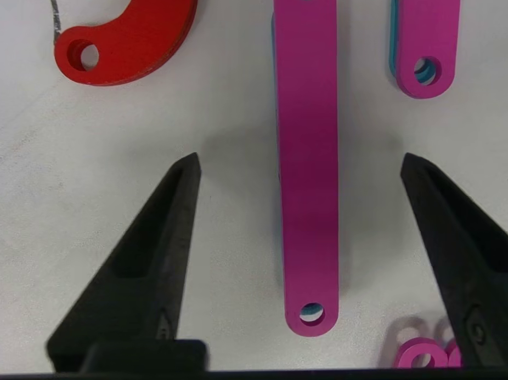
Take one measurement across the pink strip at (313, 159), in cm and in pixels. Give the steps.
Physical span: about 2.0 cm
Edges: (279, 161), (337, 159)
Span in the image = sqrt((337 - 279)^2 + (161 - 159)^2) = 58 px
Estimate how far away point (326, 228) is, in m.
0.124
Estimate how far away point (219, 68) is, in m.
0.126
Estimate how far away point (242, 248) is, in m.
0.137
